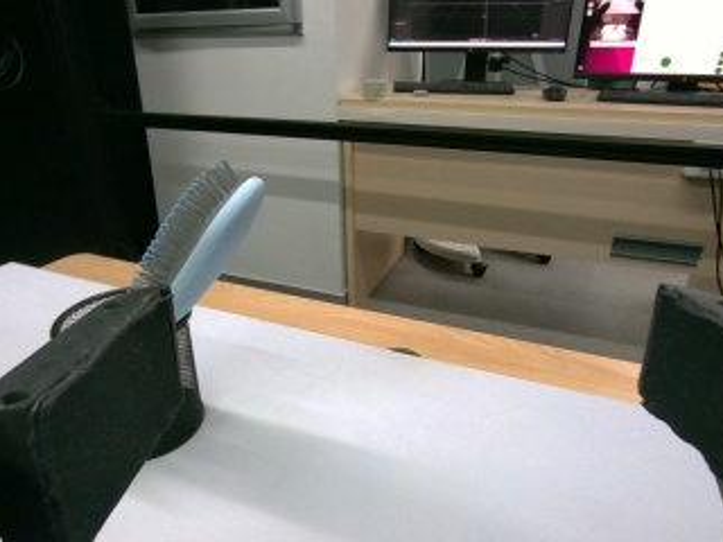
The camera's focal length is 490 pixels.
In this picture, how far from the camera is the spot at pixel (222, 482)? Roughly is fine.
Answer: About 33 cm.
Which one is less deep in the scene, the spot at pixel (663, 427) or the spot at pixel (382, 59)?
Answer: The spot at pixel (663, 427).
I want to know how far the spot at pixel (663, 427) is from the spot at pixel (37, 50). Roughly is fine.
Answer: About 173 cm.
which one closer to camera, the spot at pixel (37, 50) or the spot at pixel (527, 470)?
Answer: The spot at pixel (527, 470).
For this image, determine the depth of the spot at pixel (186, 224). Roughly is fine.
Answer: About 28 cm.
How far apart are the spot at pixel (222, 482) and the spot at pixel (382, 59) in real space, point to point? Roughly is fine.
Answer: About 165 cm.
How far is the spot at pixel (71, 138) from me, looking through this camera? Roughly is fine.
Answer: About 146 cm.
Compute the norm of the vector from the spot at pixel (186, 224) to the spot at pixel (527, 470). Roughly is fine.
Answer: About 28 cm.
